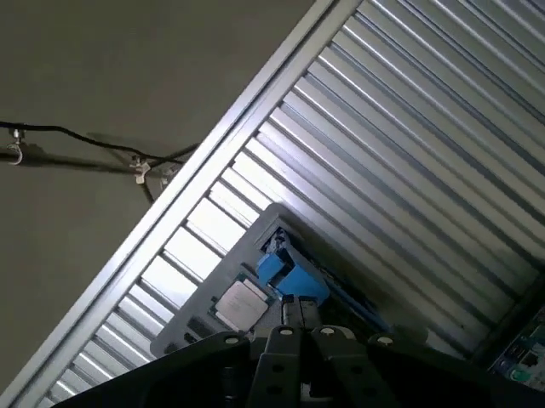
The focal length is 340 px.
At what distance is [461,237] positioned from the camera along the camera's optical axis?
0.345 metres

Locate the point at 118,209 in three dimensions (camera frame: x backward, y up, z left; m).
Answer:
(-1.146, -0.002, 0.522)

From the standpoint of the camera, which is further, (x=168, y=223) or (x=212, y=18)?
(x=212, y=18)

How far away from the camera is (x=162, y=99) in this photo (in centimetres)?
110.2

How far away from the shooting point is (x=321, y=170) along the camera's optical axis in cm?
34.7

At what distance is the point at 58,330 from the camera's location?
352 mm

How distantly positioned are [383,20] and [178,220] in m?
0.294

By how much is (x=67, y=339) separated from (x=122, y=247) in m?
0.117

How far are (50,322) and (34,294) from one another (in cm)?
11.4

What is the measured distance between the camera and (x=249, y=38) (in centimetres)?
109.3

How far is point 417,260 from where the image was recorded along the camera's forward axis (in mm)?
347

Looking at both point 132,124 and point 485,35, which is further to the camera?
point 132,124

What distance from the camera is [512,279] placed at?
13.60 inches

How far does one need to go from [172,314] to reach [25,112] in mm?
1137

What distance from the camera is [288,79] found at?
1.128ft

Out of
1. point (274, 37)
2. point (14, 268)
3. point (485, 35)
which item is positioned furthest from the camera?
point (14, 268)

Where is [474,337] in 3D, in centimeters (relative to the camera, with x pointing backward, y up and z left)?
(-34.8, -13.4, -21.2)

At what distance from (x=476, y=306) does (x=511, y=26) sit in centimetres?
29.0

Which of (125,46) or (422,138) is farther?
(125,46)

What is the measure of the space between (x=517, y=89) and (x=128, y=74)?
1.099 m

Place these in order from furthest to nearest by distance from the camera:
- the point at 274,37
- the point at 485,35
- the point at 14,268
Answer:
1. the point at 14,268
2. the point at 274,37
3. the point at 485,35

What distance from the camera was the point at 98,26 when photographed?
3.611 ft

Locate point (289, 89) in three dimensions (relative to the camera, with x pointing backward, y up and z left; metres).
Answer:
(-0.347, 0.123, -0.019)
